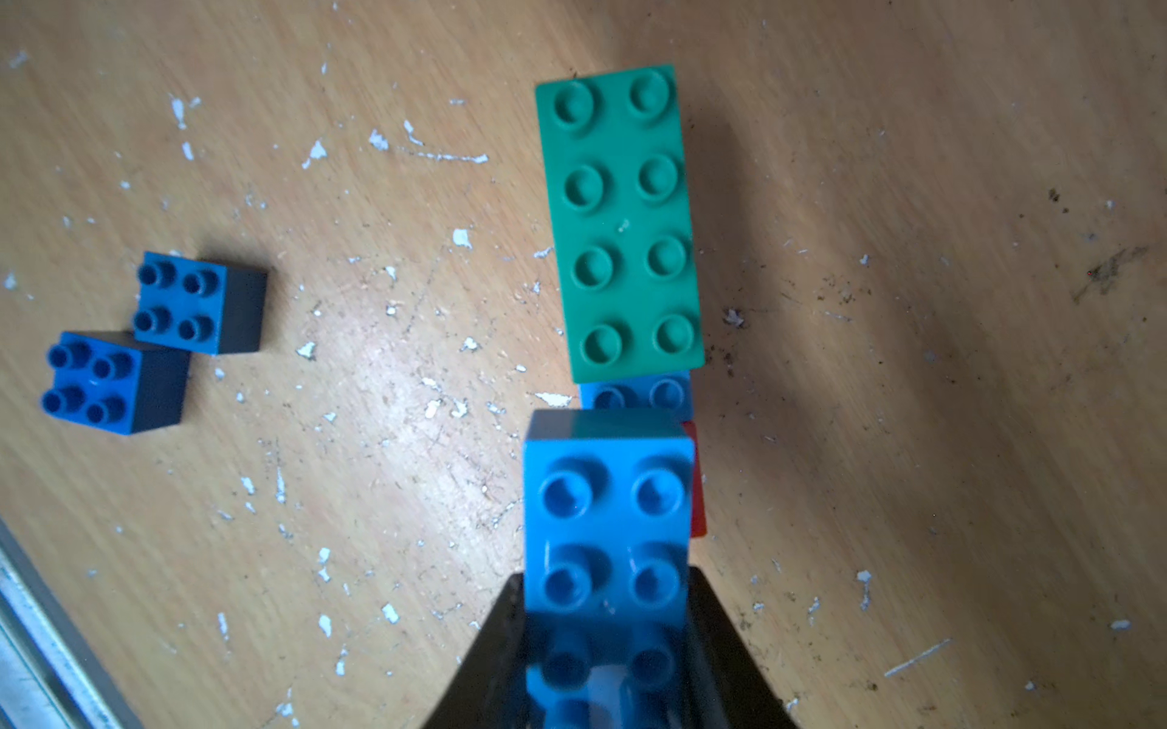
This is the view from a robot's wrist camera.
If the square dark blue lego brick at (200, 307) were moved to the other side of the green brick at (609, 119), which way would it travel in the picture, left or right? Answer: right
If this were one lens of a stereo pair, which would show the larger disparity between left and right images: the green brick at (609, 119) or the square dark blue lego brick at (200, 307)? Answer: the green brick
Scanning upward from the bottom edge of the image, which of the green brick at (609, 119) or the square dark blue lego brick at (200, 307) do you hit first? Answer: the square dark blue lego brick
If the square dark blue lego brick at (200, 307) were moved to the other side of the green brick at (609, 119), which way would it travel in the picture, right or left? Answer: right
